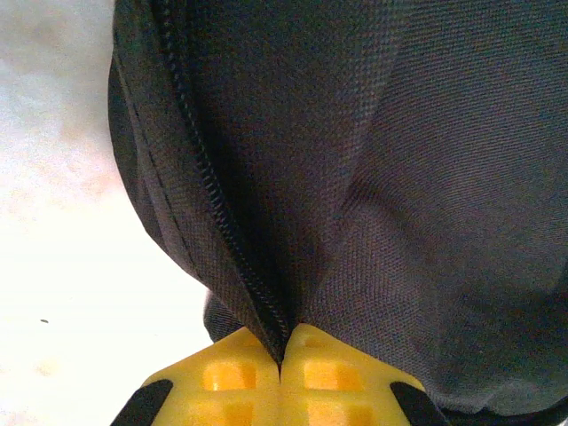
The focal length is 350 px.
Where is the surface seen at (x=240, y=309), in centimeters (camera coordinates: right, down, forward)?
(-0.9, 2.3, 8.5)

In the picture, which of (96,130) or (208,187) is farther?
(96,130)

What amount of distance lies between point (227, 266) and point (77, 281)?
0.374 ft

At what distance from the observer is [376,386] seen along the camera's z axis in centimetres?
6.2

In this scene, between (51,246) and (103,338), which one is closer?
(51,246)

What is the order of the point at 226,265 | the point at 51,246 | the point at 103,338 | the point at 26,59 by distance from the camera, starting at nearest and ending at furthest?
the point at 226,265, the point at 26,59, the point at 51,246, the point at 103,338

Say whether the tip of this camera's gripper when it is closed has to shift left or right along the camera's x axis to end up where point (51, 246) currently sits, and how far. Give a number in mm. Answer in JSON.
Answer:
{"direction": "left", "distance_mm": 100}

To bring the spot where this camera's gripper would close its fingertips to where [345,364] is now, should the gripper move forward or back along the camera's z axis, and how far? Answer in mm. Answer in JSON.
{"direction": "back", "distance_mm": 23}

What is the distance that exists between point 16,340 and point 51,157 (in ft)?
0.276

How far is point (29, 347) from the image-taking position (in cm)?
15.8

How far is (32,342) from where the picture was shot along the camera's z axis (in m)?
0.158

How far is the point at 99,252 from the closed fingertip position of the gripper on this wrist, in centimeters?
10.9

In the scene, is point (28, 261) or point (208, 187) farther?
point (28, 261)

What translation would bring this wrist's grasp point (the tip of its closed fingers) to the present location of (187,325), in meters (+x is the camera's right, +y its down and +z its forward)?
(-0.051, 0.026, 0.099)

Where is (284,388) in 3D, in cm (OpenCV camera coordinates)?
(0.1, 3.1, 6.2)

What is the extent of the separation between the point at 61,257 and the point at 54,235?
11 mm

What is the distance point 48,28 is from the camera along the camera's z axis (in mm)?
131

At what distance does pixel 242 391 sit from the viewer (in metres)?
0.062

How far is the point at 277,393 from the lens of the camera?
62 millimetres

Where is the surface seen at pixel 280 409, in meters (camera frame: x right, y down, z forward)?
(0.000, 0.034, 0.060)

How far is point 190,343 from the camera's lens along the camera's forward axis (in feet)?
0.644

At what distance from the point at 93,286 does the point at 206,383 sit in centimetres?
12.0

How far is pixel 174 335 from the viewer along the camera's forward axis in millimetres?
191

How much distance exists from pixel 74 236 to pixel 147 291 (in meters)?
0.044

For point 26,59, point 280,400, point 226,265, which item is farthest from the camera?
point 26,59

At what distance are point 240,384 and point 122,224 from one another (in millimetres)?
115

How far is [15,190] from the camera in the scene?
140mm
